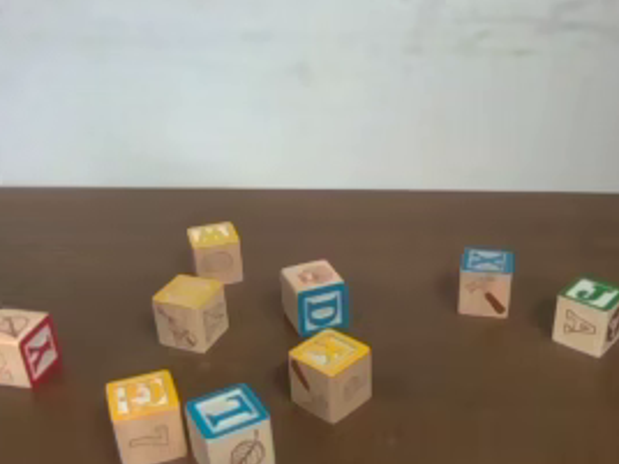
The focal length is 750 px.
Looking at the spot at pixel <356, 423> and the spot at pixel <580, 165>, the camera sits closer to the spot at pixel <356, 423>.
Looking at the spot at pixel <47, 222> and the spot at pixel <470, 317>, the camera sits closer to the spot at pixel <470, 317>.
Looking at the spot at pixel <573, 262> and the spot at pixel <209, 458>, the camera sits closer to the spot at pixel <209, 458>.
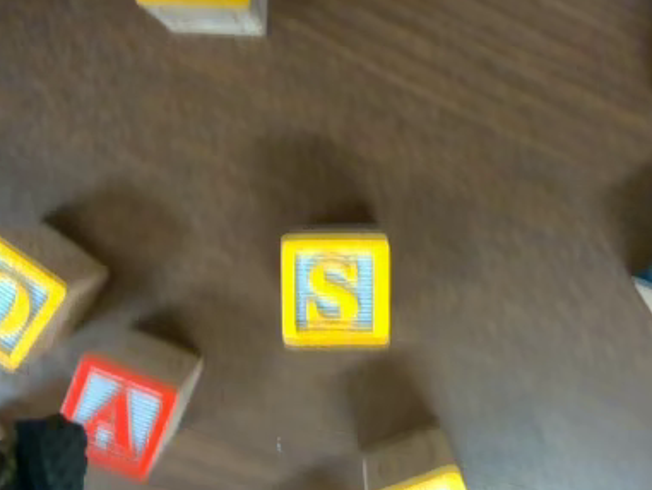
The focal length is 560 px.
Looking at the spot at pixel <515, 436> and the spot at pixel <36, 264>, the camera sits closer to the spot at pixel <36, 264>.
